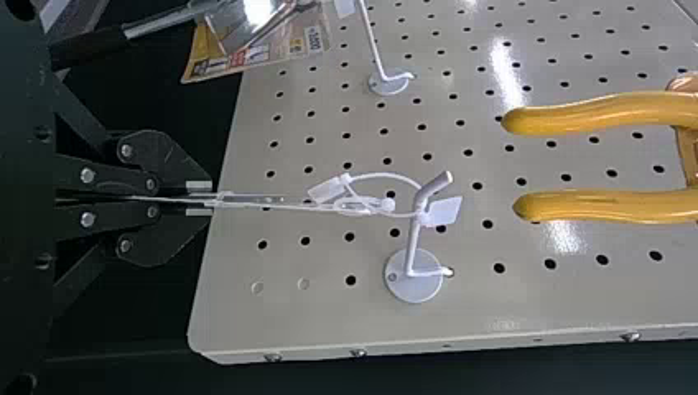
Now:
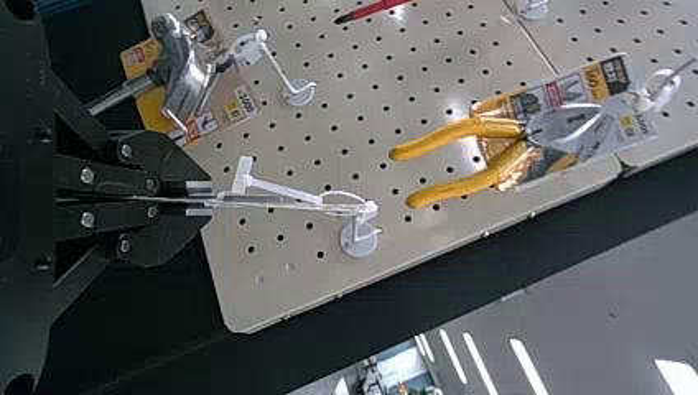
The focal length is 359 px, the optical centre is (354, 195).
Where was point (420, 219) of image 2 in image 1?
[519, 273]
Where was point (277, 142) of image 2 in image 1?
[345, 128]
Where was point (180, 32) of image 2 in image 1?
out of view
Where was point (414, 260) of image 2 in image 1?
[495, 336]
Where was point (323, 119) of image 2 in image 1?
[411, 114]
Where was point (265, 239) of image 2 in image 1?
[285, 237]
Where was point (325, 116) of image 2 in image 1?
[414, 111]
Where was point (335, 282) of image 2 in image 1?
[359, 328]
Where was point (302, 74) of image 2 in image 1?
[400, 64]
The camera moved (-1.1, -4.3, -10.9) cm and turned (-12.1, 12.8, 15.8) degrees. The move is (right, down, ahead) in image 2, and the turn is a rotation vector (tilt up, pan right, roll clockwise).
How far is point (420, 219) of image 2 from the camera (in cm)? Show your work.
Same point in image 1: (519, 273)
Lens distortion: small
With the camera's turn undone = (519, 273) rotated by (12.1, -12.8, -15.8) degrees = (432, 161)
Parallax in y = 161 - 219 = -58 px
Pixels from centre = 161 - 195 = -34 px
Depth = (focal length * move down - pixels from centre * move ahead) / parallax = (359 * (-4.3) - (-34) * (-10.9)) / (-58) = (-1543.7 - 370.6) / (-58) = -1914.3 / (-58) = 33.0 cm
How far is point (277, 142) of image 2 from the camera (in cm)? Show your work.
Same point in image 1: (345, 128)
Lens distortion: small
With the camera's turn undone = (345, 128) rotated by (12.1, -12.8, -15.8) degrees = (229, 59)
Parallax in y = 59 - 142 = -83 px
Pixels from centre = 59 - 195 = -136 px
Depth = (focal length * move down - pixels from centre * move ahead) / parallax = (359 * (-4.3) - (-136) * (-10.9)) / (-83) = (-1543.7 - 1482.4) / (-83) = -3026.1 / (-83) = 36.5 cm
